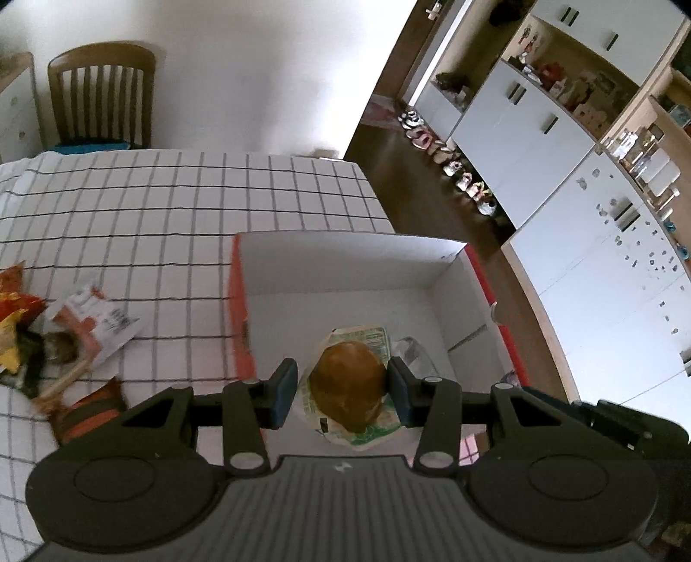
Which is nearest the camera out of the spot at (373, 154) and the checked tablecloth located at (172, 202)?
The checked tablecloth located at (172, 202).
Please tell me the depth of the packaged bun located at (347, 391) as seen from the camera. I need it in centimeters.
12.8 centimeters.
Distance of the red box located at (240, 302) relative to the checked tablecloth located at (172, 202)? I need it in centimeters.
24.0 centimeters.
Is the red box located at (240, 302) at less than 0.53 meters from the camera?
Yes.
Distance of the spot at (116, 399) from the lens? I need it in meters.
0.225 meters.
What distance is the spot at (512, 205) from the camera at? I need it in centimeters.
177.8 centimeters.
